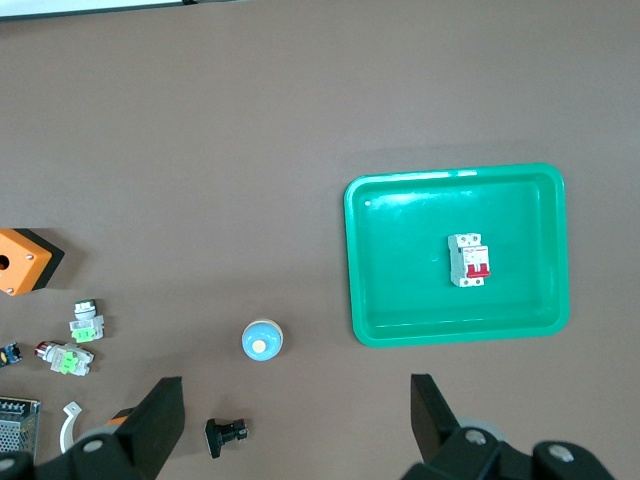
the spot at <612, 212> distance from the spot at <53, 356> (cm): 90.9
the spot at <127, 100> z distance from camera (cm): 60.5
the spot at <53, 356> distance to camera (cm): 60.0
estimated depth of the spot at <251, 449> (cm): 63.7
the spot at <239, 265> camera depth (cm): 61.9
